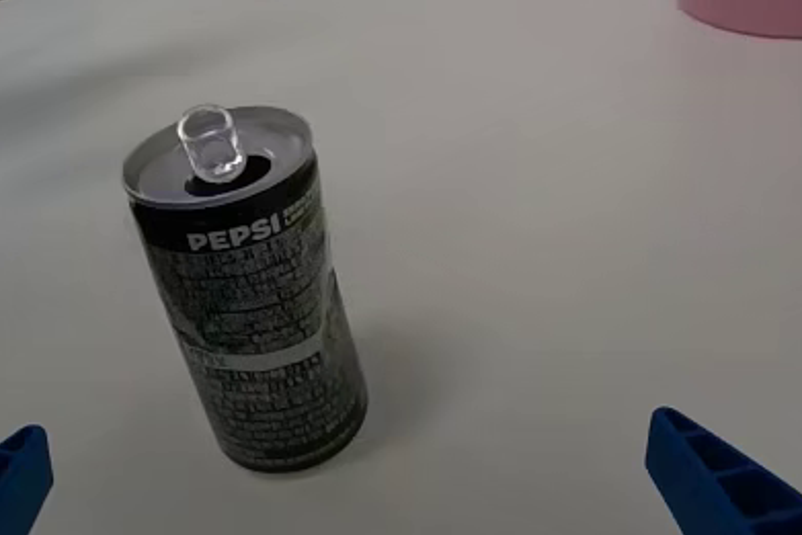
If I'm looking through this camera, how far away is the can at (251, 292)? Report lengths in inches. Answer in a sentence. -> In this image, the depth of the can at (251, 292) is roughly 8.2 in.
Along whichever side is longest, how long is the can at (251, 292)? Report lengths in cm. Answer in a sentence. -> The longest side of the can at (251, 292) is approximately 11.3 cm.
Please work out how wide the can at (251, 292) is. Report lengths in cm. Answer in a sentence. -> The true width of the can at (251, 292) is 4.7 cm.
